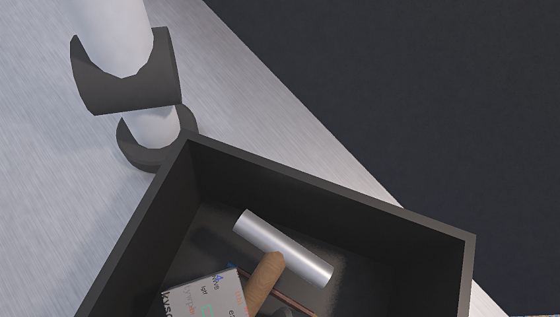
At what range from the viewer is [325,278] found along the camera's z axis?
1.148 feet

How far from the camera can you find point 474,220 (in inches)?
29.91

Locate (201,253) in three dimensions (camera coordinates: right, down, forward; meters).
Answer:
(-0.103, 0.125, 0.459)

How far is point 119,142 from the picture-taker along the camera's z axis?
48.2cm

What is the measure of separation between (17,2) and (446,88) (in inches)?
30.77

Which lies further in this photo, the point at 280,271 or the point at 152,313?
the point at 152,313

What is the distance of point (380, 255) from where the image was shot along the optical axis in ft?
1.470

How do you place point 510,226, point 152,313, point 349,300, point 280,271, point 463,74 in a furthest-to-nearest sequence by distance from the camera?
point 510,226 > point 463,74 > point 349,300 > point 152,313 > point 280,271

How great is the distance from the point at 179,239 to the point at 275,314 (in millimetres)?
159

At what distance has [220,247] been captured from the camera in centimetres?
46.4

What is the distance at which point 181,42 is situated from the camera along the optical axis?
61.5cm

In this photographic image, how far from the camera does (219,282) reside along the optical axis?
0.306 metres

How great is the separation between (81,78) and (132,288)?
0.695ft

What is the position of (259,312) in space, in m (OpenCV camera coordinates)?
(-0.025, 0.191, 0.434)

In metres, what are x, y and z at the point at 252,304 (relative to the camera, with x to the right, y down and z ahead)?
(-0.027, 0.143, 0.341)

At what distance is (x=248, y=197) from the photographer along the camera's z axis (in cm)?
43.0

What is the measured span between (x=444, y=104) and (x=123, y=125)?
21.80 inches

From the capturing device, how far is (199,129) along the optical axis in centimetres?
54.2

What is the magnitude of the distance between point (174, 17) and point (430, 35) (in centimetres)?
45.6

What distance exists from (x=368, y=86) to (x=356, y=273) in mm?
464

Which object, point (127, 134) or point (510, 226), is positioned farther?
point (510, 226)

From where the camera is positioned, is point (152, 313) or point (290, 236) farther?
point (290, 236)

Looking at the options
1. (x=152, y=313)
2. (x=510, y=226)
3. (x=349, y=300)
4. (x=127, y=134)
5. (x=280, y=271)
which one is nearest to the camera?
(x=280, y=271)
